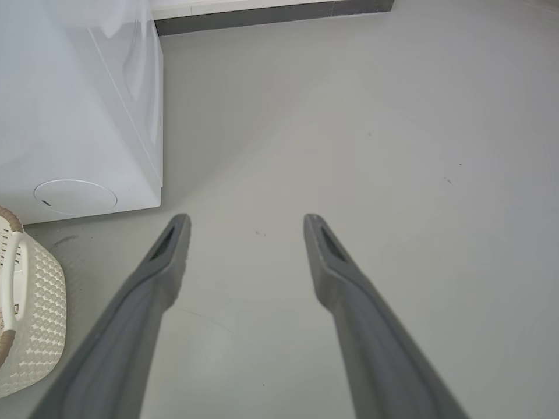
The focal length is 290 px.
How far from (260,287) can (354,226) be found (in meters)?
0.199

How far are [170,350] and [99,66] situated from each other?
0.387 m

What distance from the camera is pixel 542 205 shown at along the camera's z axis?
576 mm

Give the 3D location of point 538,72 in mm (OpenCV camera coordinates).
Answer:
(660, -351, 779)

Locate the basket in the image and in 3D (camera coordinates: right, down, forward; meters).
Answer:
(39, 302), at (-0.299, 0.117, 0.318)

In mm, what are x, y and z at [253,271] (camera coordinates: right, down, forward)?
(-44, 102, 472)

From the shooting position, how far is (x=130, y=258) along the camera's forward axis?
1.515 feet

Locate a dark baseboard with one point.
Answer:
(273,11)

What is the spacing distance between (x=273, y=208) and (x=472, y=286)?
0.344m

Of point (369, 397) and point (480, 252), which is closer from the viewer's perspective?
point (369, 397)

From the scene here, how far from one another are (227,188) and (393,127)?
1.258ft

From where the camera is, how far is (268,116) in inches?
25.29

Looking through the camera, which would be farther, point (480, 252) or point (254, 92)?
point (254, 92)

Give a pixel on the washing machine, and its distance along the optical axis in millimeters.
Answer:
(45, 116), 269 millimeters

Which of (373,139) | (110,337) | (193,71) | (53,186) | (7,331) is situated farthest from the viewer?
(193,71)

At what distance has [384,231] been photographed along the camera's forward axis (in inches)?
20.69

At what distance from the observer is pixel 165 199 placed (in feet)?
1.713

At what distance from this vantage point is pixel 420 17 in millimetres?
873

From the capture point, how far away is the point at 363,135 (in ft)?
2.065

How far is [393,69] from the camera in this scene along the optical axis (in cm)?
74.4
